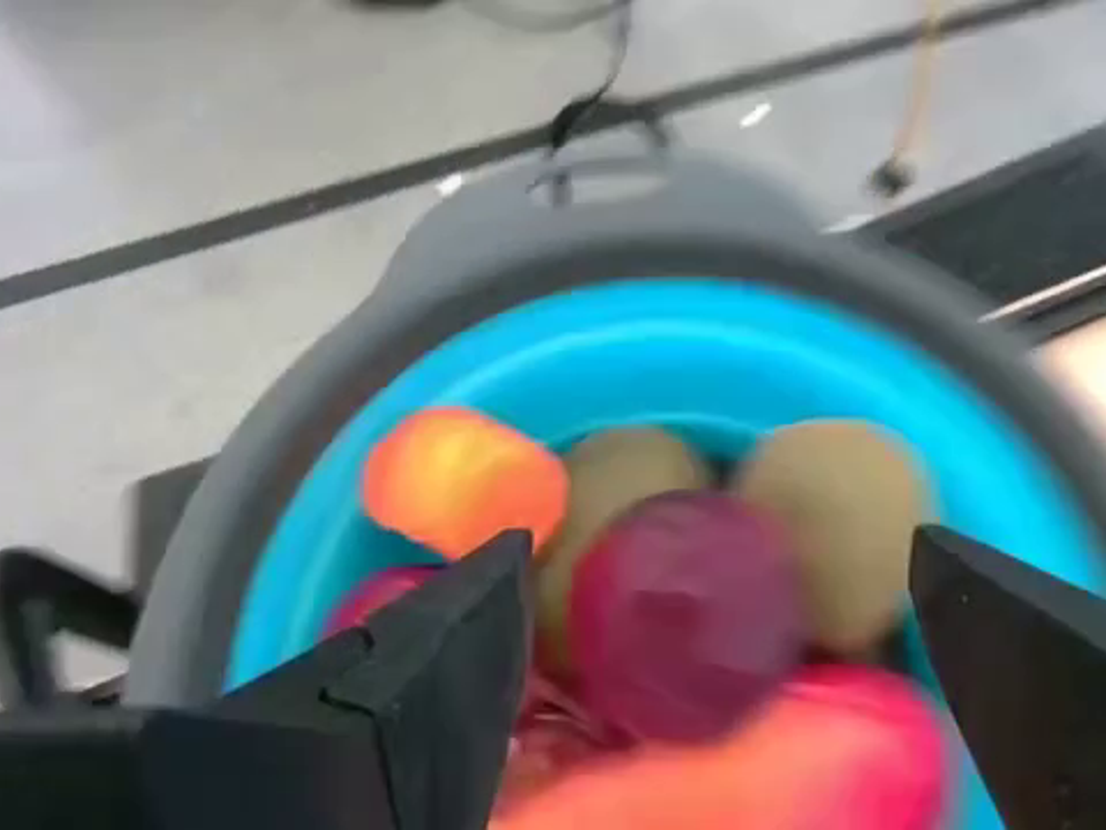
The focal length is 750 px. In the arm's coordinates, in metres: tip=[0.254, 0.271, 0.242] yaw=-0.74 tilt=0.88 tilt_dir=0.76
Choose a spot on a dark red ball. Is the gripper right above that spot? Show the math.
Dark red ball: pixel (680, 621)
Going straight down, the gripper lands at: (697, 600)
Error right in the picture ~ -0.002 m
Error up in the picture ~ -0.003 m
Picture right, in the arm's axes = (cos(yaw), sin(yaw)) = (cos(-0.74), sin(-0.74)) = (0.738, -0.674)
Picture up, in the arm's axes = (-sin(yaw), cos(yaw)) = (0.674, 0.738)
Move = error right * picture right + error up * picture up = -0.002 * (0.738, -0.674) + (-0.003) * (0.674, 0.738) = (-0.003, -0.001) m
Target = tip + move = (0.254, 0.271) + (-0.003, -0.001) = (0.251, 0.270) m
Length of the move = sqrt((-0.003)**2 + (-0.001)**2) = 0.003 m
Lined up (within 0.02 m)? 0.003 < 0.02, so yes
